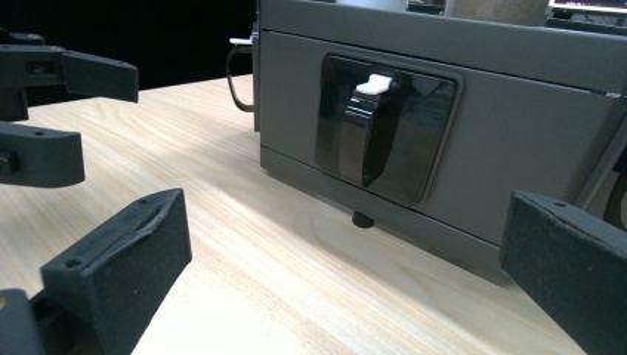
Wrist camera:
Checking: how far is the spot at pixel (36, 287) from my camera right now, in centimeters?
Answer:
16.1
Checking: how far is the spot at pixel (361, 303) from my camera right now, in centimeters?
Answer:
17.2
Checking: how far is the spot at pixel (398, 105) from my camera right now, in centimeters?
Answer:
17.8
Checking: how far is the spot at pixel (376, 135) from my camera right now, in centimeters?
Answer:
17.7
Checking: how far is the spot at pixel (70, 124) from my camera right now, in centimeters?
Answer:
33.4
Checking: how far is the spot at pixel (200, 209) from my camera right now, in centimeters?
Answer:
23.0
